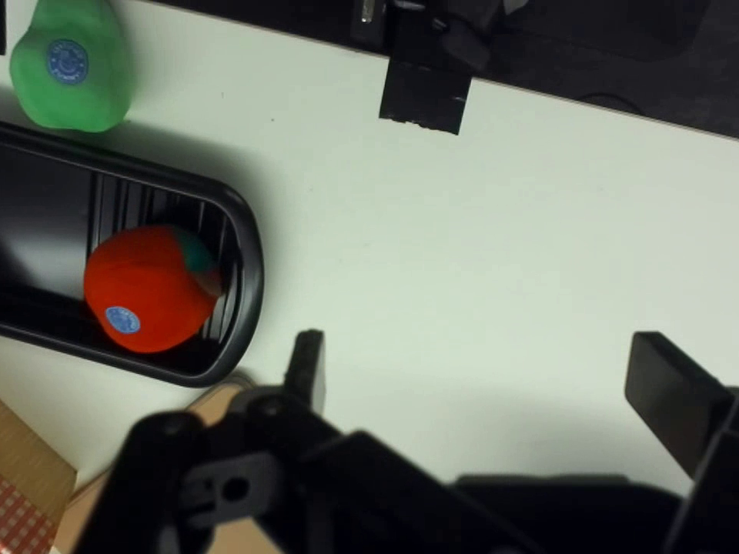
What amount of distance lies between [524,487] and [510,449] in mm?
341

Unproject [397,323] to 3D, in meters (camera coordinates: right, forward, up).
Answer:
(0.019, 0.390, -0.032)

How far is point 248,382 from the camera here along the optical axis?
416 millimetres

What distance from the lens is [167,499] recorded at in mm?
89

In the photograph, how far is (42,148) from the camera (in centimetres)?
34.8

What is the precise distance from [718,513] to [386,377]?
33.1 centimetres

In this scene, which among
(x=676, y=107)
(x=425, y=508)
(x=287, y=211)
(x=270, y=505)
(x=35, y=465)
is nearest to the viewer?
(x=425, y=508)

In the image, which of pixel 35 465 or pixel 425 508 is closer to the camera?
pixel 425 508

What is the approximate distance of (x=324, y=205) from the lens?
367 millimetres

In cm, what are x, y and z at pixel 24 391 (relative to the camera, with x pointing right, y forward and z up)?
(-27.9, 45.4, -9.2)

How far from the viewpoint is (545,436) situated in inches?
16.09

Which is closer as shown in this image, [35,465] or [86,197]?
[86,197]

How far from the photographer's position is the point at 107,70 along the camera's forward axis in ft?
1.049

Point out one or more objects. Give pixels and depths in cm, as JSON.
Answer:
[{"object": "black baking pan", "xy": [25, 196], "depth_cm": 39.2}, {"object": "red-orange plush fruit", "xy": [140, 288], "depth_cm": 31.7}]

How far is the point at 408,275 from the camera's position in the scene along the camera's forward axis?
377mm

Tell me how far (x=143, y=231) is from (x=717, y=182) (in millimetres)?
343

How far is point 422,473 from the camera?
9.1 centimetres

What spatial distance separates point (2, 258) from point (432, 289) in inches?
12.34
